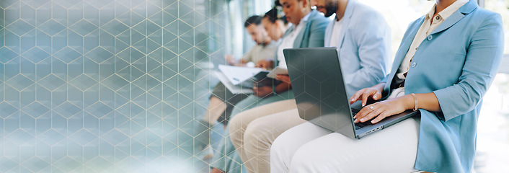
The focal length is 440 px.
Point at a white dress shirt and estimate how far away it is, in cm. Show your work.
Pixel: (290, 40)
Opposite edges: (277, 65), (310, 11)
Apparent size = √((310 − 277)² + (65 − 11)²) = 63 px
Real size ≈ 30.4 cm
Depth = focal length × real size / apparent size = 440 × 30.4 / 63 = 212.3 cm
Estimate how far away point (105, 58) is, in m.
2.131
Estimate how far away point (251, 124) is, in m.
2.190
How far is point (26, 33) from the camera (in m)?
2.098
